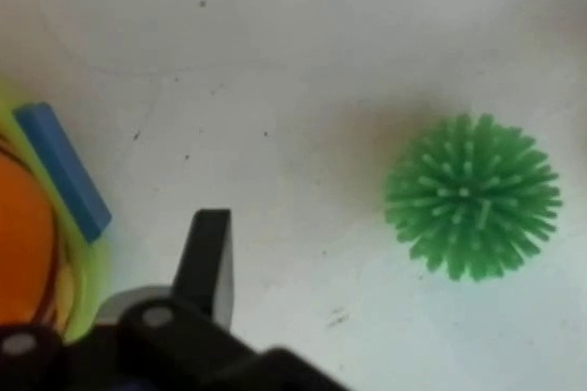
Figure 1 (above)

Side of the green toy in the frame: right.
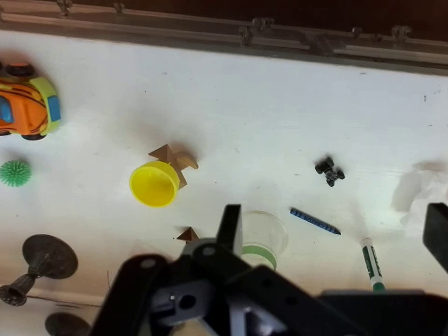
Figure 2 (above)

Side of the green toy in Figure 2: left.
